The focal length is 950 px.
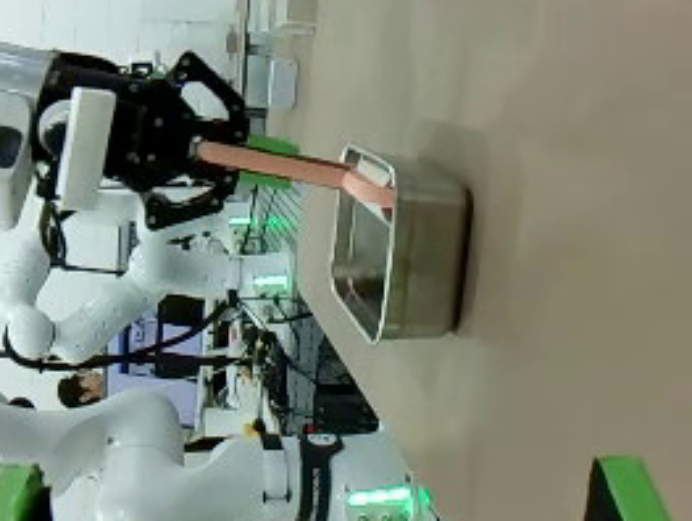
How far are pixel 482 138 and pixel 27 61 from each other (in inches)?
12.32

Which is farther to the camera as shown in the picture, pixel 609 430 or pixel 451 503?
pixel 451 503

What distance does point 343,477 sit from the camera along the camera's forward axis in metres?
1.144

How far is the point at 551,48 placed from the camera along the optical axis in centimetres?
52.4

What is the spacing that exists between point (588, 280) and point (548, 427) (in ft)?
0.285

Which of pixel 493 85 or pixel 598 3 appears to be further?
pixel 493 85

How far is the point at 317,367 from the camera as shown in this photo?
7.460ft

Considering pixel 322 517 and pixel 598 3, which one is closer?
pixel 598 3

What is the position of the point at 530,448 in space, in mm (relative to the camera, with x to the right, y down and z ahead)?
(104, 106, 525)

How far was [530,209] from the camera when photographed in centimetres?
54.6

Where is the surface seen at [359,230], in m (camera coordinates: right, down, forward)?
(0.011, -0.025, 0.791)

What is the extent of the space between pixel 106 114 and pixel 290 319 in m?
1.690

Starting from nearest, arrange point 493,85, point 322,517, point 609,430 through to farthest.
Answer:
1. point 609,430
2. point 493,85
3. point 322,517

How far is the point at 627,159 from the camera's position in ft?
1.429

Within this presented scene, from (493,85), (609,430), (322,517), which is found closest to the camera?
(609,430)

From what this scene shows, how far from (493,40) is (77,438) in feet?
2.278

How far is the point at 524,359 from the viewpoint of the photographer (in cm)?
54.2

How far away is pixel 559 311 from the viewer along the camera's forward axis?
0.500m

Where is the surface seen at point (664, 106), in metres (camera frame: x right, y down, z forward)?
(0.142, -0.068, 0.405)

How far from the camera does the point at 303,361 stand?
7.497 feet

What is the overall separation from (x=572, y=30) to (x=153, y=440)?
758 millimetres

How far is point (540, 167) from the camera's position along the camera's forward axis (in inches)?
20.96

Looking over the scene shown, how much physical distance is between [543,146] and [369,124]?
410mm
